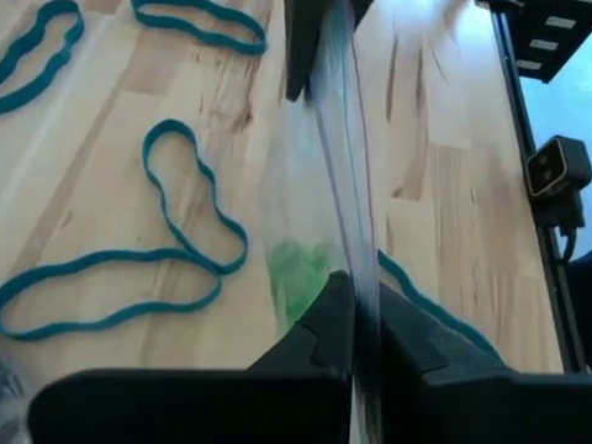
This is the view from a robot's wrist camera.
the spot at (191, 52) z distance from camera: 42.7 cm.
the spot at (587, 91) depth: 163.4 cm.
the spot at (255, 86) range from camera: 41.2 cm.
